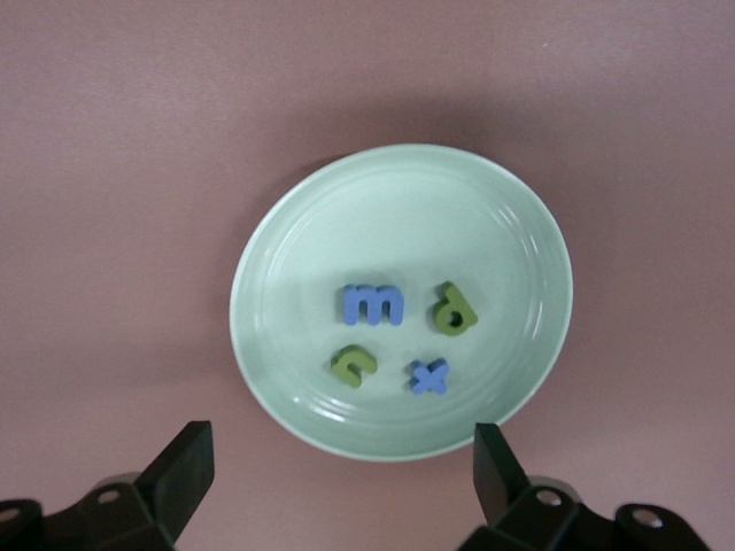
<question>Judge whether point (230,351) lies more than 0.2 meters away from the camera.
[A] No
[B] Yes</question>
<answer>B</answer>
<question>How far away from the viewer does point (716,37) sit?
[A] 0.14 meters
[B] 0.25 meters</question>
<answer>B</answer>
<question>distance from camera to point (115,247)?
[A] 0.55 meters
[B] 0.37 meters
[C] 0.25 meters</question>
<answer>C</answer>
<question>Is point (47,64) nearer the camera than point (582,372), or is it the reverse?
[A] point (582,372)
[B] point (47,64)</question>
<answer>B</answer>
<question>How far into the scene is point (345,98), counting from the camera?
[A] 0.48 meters
[B] 0.24 meters
[C] 0.67 meters
[D] 0.34 meters</question>
<answer>B</answer>
<question>How far is point (472,122) from me, looking through this camera?
[A] 0.25 meters
[B] 0.11 meters
[C] 0.08 meters
[D] 0.17 meters</question>
<answer>A</answer>
